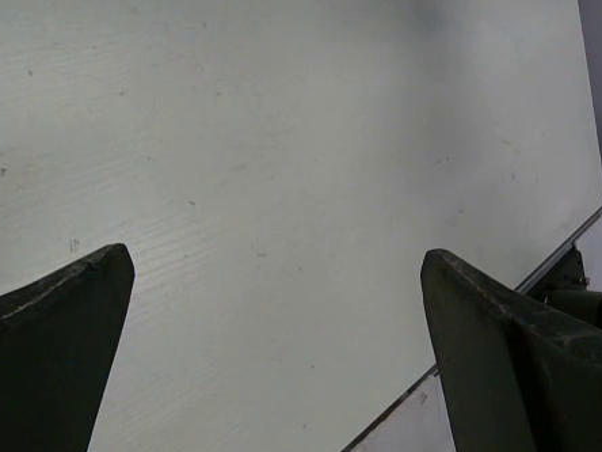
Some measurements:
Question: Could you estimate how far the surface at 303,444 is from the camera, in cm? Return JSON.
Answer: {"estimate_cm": 35.0}

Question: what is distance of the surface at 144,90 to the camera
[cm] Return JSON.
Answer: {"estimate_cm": 26.9}

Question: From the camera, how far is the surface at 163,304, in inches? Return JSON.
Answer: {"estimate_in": 11.1}

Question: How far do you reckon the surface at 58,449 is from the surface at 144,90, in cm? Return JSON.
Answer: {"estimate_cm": 20.0}

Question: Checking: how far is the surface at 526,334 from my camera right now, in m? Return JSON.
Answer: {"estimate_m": 0.087}

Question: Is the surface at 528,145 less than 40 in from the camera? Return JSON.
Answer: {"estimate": true}

